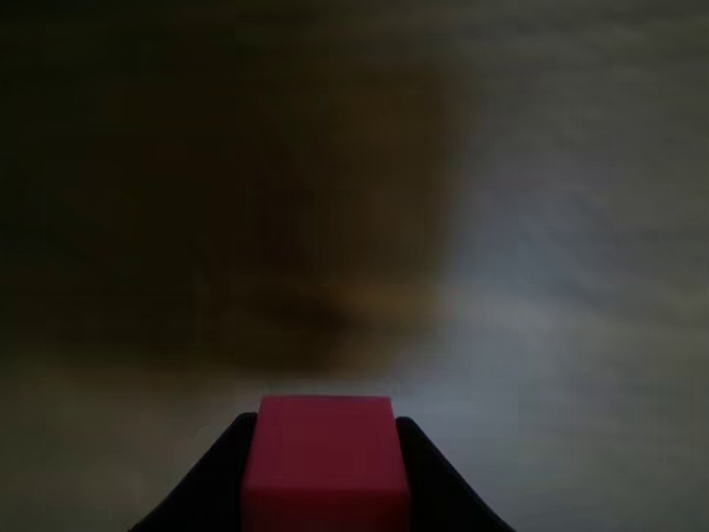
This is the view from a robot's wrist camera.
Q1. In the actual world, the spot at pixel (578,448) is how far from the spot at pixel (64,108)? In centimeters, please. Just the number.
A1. 15.1

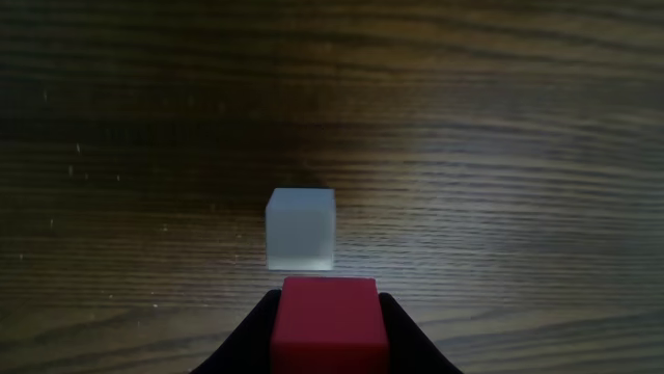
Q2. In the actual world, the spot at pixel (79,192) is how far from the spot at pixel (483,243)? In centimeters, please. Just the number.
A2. 18.6

